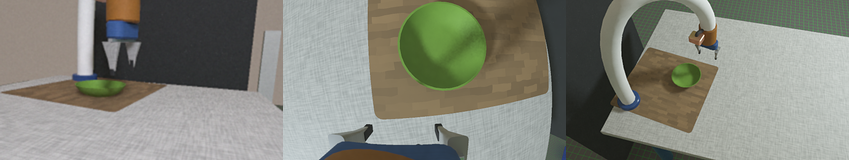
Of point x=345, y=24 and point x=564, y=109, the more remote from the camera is point x=564, y=109.
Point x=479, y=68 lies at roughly 20 centimeters from the camera.
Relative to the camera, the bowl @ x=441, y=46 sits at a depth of 22 centimeters.
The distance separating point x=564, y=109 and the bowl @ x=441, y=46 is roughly 60 centimeters.
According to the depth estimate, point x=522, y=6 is 23 centimeters from the camera.
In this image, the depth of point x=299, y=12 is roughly 20 centimeters.
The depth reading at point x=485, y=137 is 24 centimeters.
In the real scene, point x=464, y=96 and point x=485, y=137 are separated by 10 centimeters, point to point.
